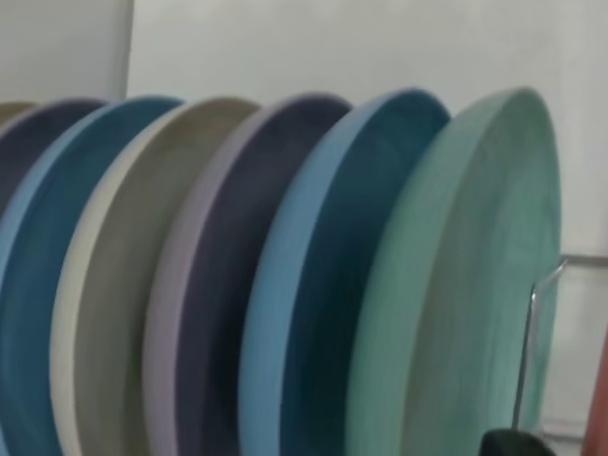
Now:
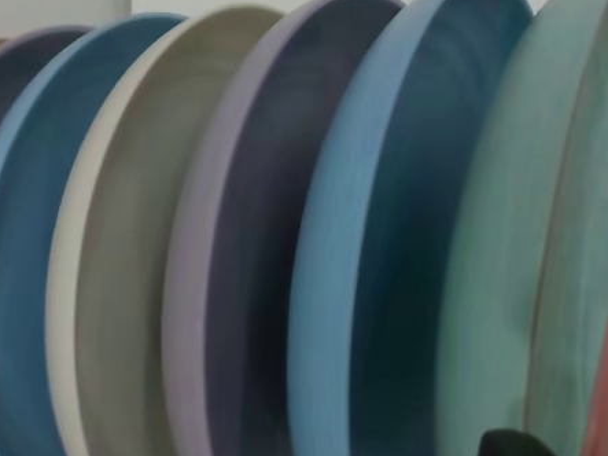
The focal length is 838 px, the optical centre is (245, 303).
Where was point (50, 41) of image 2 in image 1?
[63, 108]
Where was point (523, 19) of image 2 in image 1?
[443, 122]
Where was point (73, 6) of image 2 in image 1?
[78, 69]
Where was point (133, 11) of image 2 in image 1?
[130, 74]
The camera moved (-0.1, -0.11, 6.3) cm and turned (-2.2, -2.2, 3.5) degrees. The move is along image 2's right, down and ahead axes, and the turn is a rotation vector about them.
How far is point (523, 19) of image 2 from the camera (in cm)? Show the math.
Match in image 1: (443, 122)
Lens distortion: small
Corrected for the turn = (443, 122) rotated by (2.2, 2.2, -3.5) degrees = (467, 73)
Disparity in x = 467 − 523 = -56 px
Pixels from centre = 467 − 245 = 222 px
Depth = (focal length × move right − pixels from centre × move ahead) ÷ disparity = (838 × (-0.1) − 222 × 6.3) ÷ (-56) = (-83.8 − 1398.6) ÷ (-56) = -1482.4 ÷ (-56) = 26.5 cm
